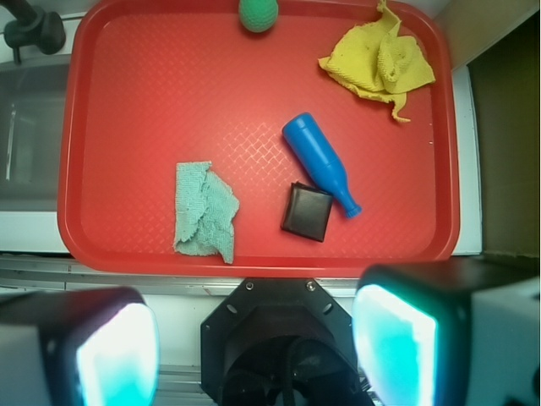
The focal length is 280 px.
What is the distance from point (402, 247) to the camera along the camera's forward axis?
292 mm

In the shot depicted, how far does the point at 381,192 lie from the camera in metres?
0.294

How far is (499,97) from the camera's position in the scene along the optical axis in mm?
282

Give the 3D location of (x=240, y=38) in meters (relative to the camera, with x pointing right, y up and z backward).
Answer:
(-0.018, 0.186, -0.300)

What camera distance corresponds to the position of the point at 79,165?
0.283m

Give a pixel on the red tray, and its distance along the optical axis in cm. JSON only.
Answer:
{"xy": [170, 85], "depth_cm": 29.5}

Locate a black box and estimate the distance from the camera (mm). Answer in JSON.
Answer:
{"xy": [306, 212], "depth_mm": 268}

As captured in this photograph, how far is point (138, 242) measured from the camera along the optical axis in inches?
11.18

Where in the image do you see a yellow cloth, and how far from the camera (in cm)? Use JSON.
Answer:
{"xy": [378, 62], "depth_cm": 28.0}

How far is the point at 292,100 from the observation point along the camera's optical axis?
298mm

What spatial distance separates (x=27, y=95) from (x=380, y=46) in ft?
1.297

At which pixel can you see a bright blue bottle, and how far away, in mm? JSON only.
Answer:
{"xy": [321, 163], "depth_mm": 265}

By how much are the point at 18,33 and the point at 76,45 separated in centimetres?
7.0

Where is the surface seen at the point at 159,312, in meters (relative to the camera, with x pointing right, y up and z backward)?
(-0.100, -0.108, -0.281)

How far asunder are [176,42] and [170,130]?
101 mm

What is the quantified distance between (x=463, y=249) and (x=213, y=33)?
372 millimetres

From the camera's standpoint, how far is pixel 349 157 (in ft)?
0.970

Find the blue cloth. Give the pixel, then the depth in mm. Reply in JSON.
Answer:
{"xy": [204, 211], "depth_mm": 267}

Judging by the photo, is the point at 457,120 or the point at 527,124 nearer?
the point at 527,124

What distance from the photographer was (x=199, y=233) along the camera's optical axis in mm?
273
